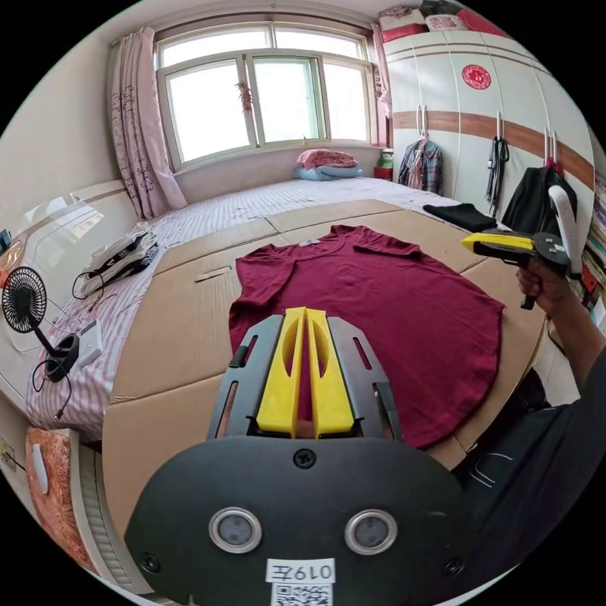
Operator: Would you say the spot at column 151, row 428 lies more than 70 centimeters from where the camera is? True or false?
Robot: False
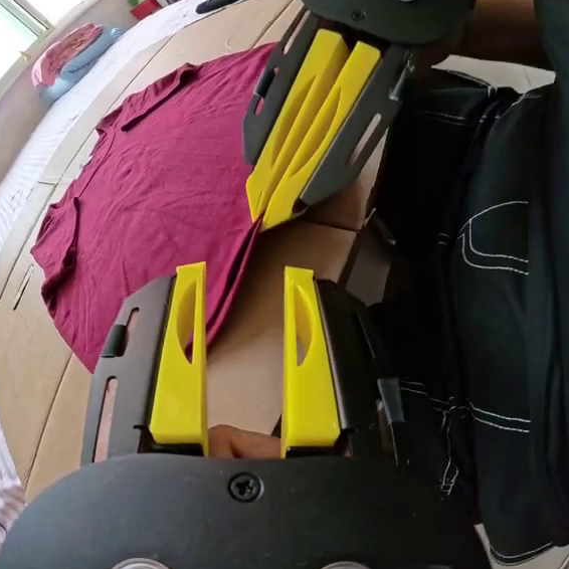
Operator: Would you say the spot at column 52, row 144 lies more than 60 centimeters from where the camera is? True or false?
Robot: True
